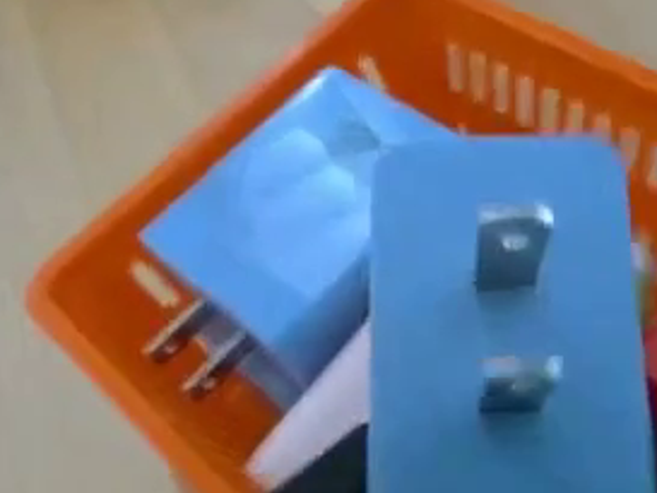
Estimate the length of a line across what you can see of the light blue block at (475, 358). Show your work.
Physical size ≈ 2.7 cm
Edges: (374, 358), (641, 358)
Size in pixels = 641 - 374 = 267 px
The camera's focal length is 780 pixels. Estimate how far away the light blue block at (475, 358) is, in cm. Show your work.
Depth = focal length * physical size / size in pixels = 780 * 2.7 / 267 = 7.9 cm
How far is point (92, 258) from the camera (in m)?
0.153
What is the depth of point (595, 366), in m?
0.079
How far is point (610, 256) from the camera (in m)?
0.082
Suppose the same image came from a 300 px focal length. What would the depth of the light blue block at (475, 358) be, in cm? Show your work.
Depth = focal length * physical size / size in pixels = 300 * 2.7 / 267 = 3.0 cm
